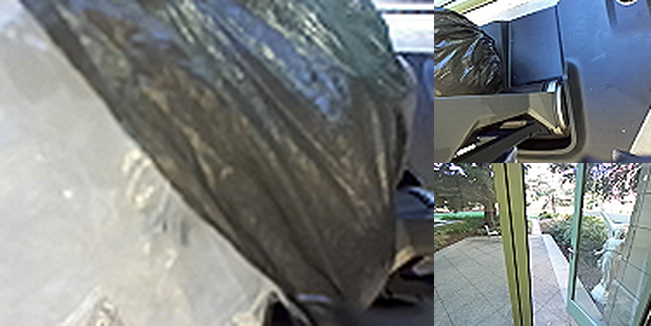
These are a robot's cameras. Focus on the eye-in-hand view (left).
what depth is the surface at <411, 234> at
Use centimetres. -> 24.8 cm
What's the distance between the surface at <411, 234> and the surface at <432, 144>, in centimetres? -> 33.5 cm
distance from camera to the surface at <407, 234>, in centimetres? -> 25.0 cm
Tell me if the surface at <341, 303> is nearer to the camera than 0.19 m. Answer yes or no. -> yes
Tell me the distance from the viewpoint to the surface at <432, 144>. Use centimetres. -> 50.0 cm
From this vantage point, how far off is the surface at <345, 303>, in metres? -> 0.125 m
